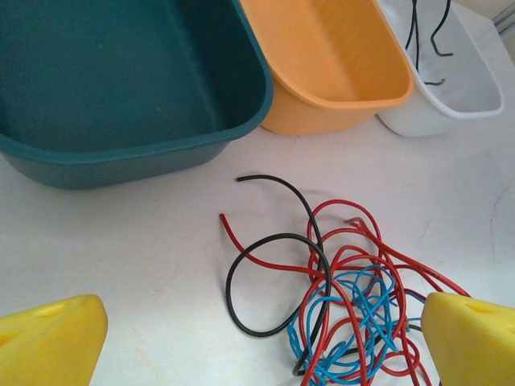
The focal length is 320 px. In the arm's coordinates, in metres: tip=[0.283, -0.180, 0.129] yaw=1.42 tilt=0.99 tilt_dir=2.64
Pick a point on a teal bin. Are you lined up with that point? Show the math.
Teal bin: at (122, 90)
Going straight down, the gripper lands at: (174, 327)
Gap right in the image ≈ -0.055 m
Gap up in the image ≈ 0.156 m
Image right, in the arm's axes = (cos(yaw), sin(yaw)) = (cos(1.42), sin(1.42)) = (0.150, 0.989)
Image up, in the arm's axes = (-sin(yaw), cos(yaw)) = (-0.989, 0.150)
Move = gap right * image right + gap up * image up = -0.055 * (0.150, 0.989) + 0.156 * (-0.989, 0.150) = (-0.163, -0.031) m
New position = tip + move = (0.283, -0.180) + (-0.163, -0.031) = (0.120, -0.211) m
Distance to move = sqrt((-0.163)^2 + (-0.031)^2) = 0.166 m
Lined up (within 0.02 m)? 0.166 >= 0.02, so no
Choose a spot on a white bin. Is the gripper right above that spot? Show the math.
White bin: at (469, 94)
Going straight down, the gripper lands at: (174, 327)
Gap right in the image ≈ 0.325 m
Gap up in the image ≈ 0.268 m
Image right, in the arm's axes = (cos(yaw), sin(yaw)) = (cos(1.42), sin(1.42)) = (0.150, 0.989)
Image up, in the arm's axes = (-sin(yaw), cos(yaw)) = (-0.989, 0.150)
Move = gap right * image right + gap up * image up = 0.325 * (0.150, 0.989) + 0.268 * (-0.989, 0.150) = (-0.216, 0.362) m
New position = tip + move = (0.283, -0.180) + (-0.216, 0.362) = (0.067, 0.182) m
Distance to move = sqrt((-0.216)^2 + 0.362^2) = 0.422 m
Lined up (within 0.02 m)? 0.422 >= 0.02, so no
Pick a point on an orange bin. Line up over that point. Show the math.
Orange bin: at (336, 59)
Going straight down, the gripper lands at: (174, 327)
Gap right in the image ≈ 0.143 m
Gap up in the image ≈ 0.270 m
Image right, in the arm's axes = (cos(yaw), sin(yaw)) = (cos(1.42), sin(1.42)) = (0.150, 0.989)
Image up, in the arm's axes = (-sin(yaw), cos(yaw)) = (-0.989, 0.150)
Move = gap right * image right + gap up * image up = 0.143 * (0.150, 0.989) + 0.270 * (-0.989, 0.150) = (-0.246, 0.182) m
New position = tip + move = (0.283, -0.180) + (-0.246, 0.182) = (0.037, 0.002) m
Distance to move = sqrt((-0.246)^2 + 0.182^2) = 0.306 m
Lined up already (within 0.02 m)? 0.306 >= 0.02, so no
